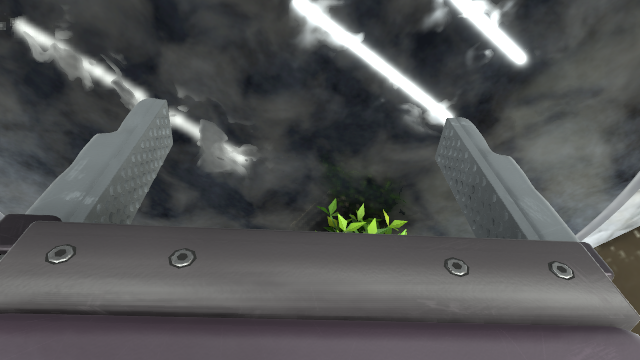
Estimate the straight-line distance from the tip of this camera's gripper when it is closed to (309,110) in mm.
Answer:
119

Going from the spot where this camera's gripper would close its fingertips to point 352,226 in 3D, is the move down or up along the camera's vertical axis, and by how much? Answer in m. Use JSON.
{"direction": "down", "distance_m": 0.058}

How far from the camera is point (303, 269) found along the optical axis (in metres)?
0.07

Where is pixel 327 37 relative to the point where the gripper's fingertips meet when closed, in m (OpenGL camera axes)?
(0.009, 0.067, -0.079)

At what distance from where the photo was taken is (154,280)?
6.6 cm

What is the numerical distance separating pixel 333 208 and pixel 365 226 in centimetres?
3.1

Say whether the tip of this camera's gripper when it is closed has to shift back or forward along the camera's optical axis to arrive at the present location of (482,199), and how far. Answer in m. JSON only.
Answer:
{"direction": "back", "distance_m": 0.035}

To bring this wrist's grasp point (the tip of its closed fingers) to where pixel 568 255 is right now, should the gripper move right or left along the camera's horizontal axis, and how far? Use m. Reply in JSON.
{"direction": "right", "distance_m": 0.055}

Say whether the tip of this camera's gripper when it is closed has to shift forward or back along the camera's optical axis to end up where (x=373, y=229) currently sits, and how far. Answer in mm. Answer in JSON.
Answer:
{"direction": "forward", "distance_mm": 153}

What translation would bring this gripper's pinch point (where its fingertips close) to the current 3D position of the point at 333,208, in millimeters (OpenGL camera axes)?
(16, -45, -169)

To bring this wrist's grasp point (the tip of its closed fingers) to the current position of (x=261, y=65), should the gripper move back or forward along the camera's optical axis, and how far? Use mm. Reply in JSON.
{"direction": "forward", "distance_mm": 93}

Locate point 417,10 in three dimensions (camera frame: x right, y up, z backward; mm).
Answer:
(57, 99, -229)

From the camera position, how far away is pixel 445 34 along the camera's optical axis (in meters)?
0.24

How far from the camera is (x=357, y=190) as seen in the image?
0.33 metres

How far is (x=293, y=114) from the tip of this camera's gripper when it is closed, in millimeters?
122

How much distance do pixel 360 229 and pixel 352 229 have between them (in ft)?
0.13

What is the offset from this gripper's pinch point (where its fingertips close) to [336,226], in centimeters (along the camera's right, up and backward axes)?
(1.9, -6.0, -17.5)

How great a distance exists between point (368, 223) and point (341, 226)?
0.04 meters

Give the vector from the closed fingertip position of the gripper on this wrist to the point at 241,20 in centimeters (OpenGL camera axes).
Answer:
(-4.2, 7.5, -7.3)

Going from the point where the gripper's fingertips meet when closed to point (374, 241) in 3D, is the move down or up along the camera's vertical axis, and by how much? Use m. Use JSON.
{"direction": "down", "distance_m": 0.033}
